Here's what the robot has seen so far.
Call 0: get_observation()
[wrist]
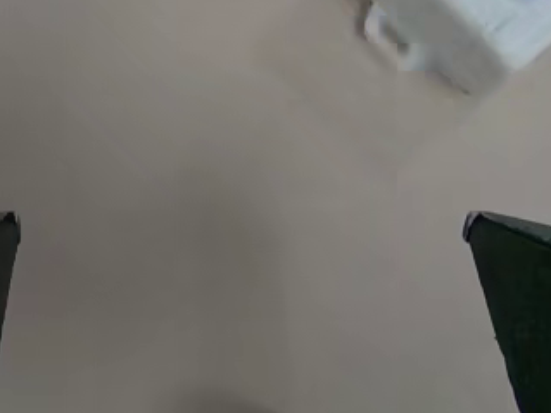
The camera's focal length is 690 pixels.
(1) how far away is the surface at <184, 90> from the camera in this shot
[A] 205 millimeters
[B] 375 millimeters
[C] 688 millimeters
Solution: A
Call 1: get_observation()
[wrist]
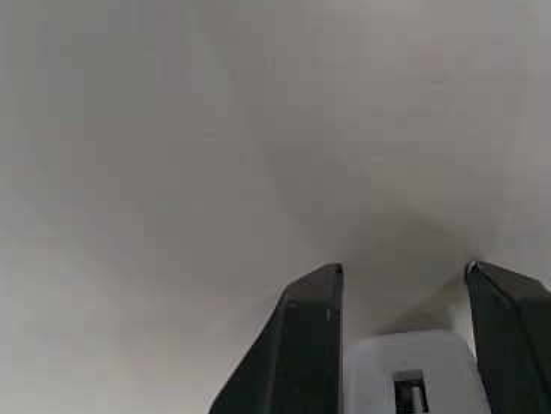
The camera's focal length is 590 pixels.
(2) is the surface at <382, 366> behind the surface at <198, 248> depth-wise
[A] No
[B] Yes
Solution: A
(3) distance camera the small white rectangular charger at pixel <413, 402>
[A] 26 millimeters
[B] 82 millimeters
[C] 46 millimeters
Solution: B
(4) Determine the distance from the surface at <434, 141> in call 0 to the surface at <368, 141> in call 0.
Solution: 18 millimeters
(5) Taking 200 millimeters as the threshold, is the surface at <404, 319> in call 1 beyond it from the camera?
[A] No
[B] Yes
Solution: A
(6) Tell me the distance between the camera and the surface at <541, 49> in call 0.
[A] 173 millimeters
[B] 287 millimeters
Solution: A
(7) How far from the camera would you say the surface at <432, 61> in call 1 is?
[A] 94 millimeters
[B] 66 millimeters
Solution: A
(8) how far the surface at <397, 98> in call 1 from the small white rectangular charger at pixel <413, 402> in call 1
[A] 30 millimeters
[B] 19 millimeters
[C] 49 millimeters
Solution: C
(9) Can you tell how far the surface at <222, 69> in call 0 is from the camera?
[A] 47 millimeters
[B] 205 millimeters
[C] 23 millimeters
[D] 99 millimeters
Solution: B
